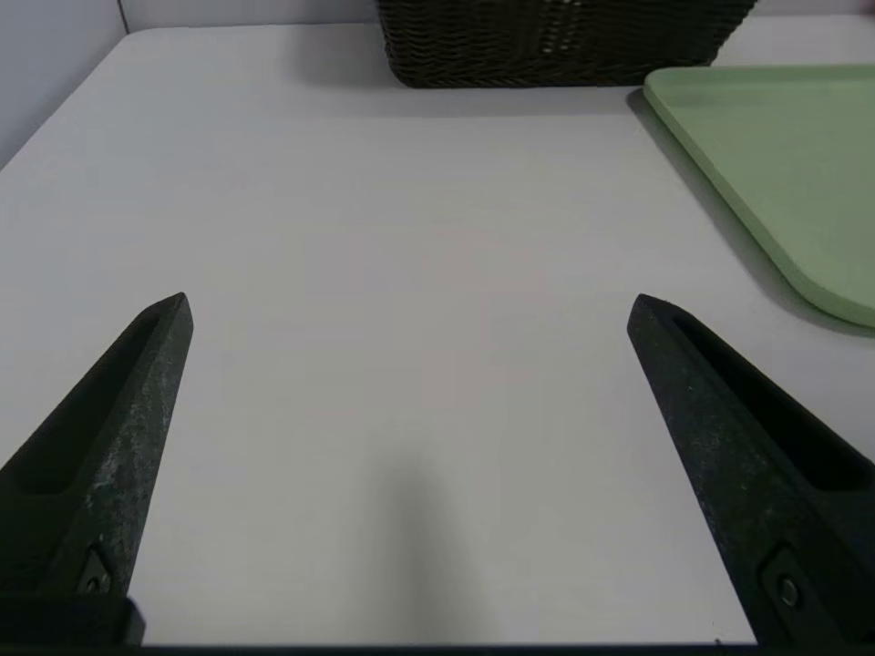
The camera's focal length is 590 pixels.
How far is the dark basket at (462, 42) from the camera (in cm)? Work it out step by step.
True size: about 23.6 cm
Edge pixels: (386, 43), (722, 43)
Apparent size = 722 - 386 = 336 px
Depth = focal length * true size / apparent size = 590 * 23.6 / 336 = 41.4 cm
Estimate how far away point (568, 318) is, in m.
0.255
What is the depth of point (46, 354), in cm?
25.3
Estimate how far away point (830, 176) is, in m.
0.318
